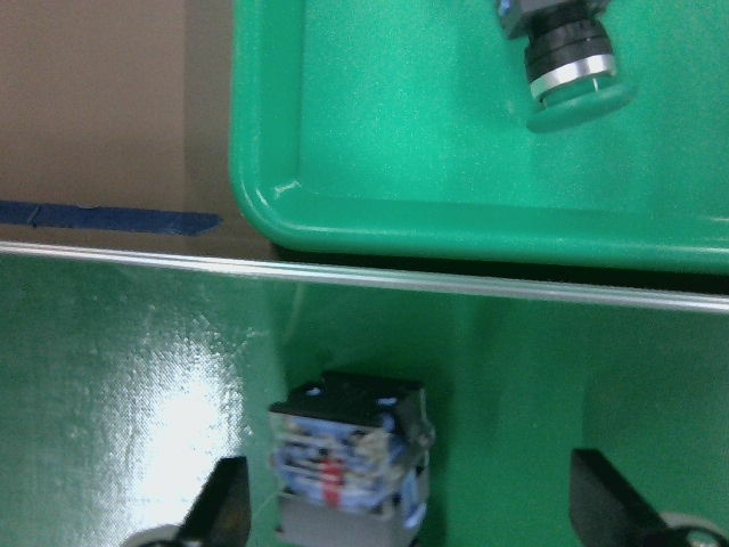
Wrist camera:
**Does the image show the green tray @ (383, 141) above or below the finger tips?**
above

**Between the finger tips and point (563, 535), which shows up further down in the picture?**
point (563, 535)

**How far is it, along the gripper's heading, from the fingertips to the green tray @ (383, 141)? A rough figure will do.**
about 0.07 m

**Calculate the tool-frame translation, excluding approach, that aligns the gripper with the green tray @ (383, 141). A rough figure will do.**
left 0.01 m, up 0.10 m

